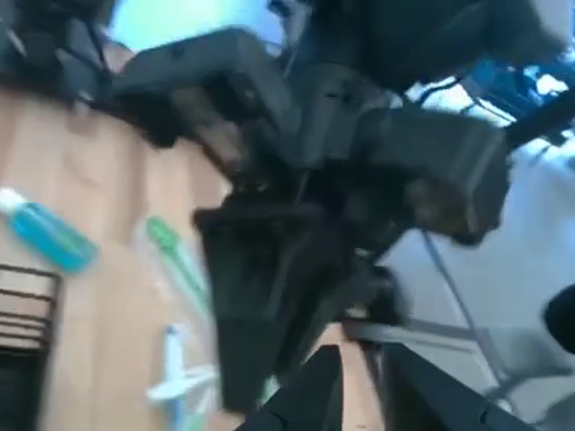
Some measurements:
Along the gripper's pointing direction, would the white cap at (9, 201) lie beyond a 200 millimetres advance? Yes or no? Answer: Yes.
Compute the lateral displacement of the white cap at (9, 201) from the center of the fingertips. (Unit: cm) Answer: 27.4 centimetres left.
